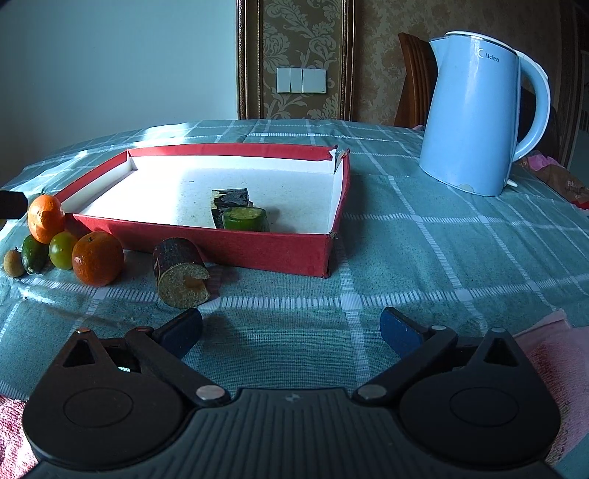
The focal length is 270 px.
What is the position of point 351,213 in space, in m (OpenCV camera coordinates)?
(0.056, -0.031, 0.259)

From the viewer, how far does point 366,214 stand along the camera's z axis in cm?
25.9

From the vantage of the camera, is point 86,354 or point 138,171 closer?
point 86,354

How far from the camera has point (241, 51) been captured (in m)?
0.697

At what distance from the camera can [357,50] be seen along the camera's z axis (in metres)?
0.817

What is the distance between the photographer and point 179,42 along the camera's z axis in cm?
67.2

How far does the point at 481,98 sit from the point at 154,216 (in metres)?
0.423

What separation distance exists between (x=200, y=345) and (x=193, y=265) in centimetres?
4.6

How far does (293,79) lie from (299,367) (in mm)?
908

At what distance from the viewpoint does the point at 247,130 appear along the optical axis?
537mm

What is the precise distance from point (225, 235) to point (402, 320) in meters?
0.115

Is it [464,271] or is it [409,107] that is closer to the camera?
[464,271]

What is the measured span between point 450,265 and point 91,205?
39.3 centimetres

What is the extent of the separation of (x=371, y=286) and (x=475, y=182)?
10.52 inches

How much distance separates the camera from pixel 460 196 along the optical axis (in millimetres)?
303

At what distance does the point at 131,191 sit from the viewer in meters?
0.299

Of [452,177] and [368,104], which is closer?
[452,177]

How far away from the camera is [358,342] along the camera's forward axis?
14.5cm

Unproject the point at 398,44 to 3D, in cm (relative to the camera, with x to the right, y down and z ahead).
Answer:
(43.5, -82.1, 83.9)

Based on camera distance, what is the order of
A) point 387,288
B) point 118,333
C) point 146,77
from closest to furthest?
point 118,333 < point 387,288 < point 146,77

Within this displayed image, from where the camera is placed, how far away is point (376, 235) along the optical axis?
230mm

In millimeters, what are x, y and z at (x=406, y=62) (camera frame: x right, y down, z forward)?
(446, -714, 830)

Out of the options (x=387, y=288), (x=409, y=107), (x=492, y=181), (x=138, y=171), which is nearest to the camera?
(x=387, y=288)
